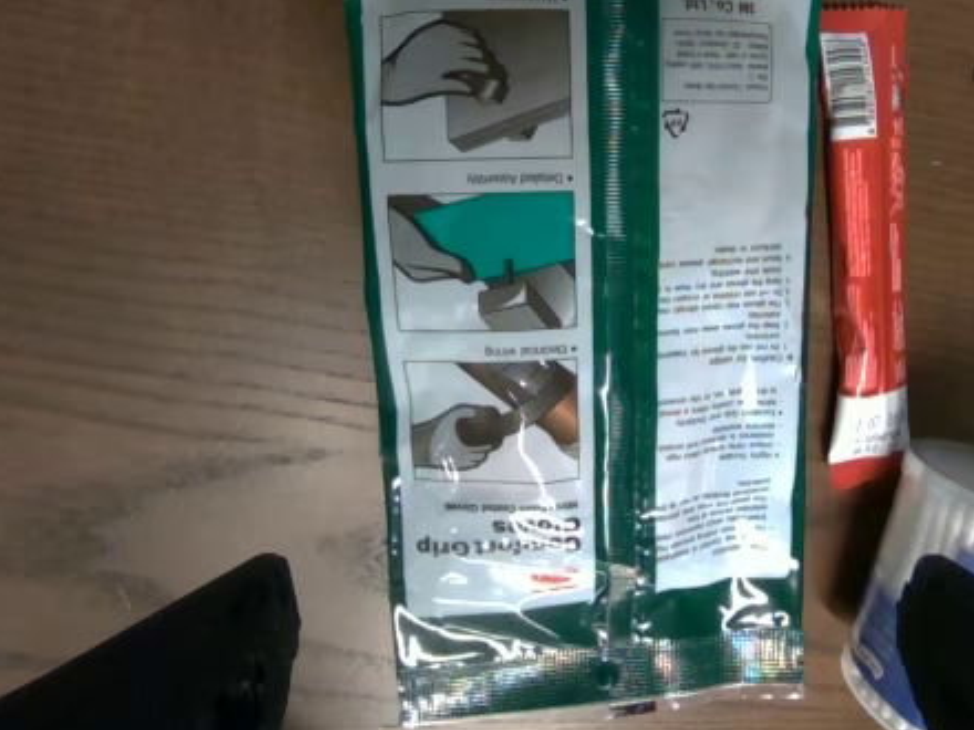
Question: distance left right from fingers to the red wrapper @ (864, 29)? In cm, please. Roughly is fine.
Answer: 8 right

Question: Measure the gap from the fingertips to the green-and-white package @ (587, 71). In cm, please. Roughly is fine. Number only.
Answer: 14

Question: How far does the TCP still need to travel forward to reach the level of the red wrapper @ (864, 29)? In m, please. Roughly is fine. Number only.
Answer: 0.17

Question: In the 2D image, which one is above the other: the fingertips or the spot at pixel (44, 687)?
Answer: the fingertips

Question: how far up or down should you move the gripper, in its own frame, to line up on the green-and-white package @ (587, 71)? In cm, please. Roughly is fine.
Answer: 5 up

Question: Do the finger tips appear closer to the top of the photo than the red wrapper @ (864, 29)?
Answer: no

